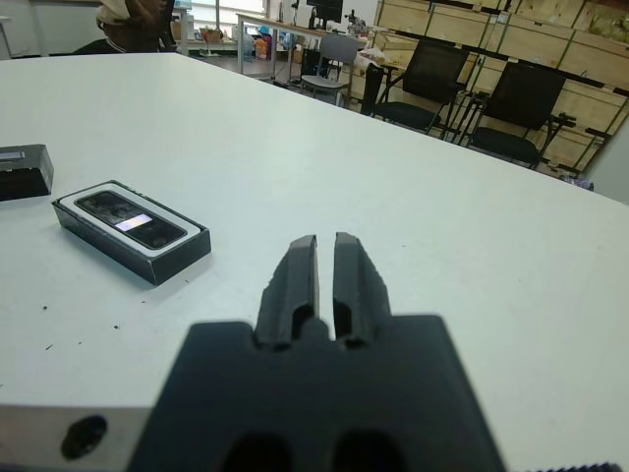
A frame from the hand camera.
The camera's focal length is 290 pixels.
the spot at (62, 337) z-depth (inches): 6.0
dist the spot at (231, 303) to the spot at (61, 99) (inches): 19.7
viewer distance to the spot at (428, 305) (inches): 8.7
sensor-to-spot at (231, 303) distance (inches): 7.5
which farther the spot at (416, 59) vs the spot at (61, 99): spot at (416, 59)
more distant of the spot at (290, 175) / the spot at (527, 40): spot at (527, 40)
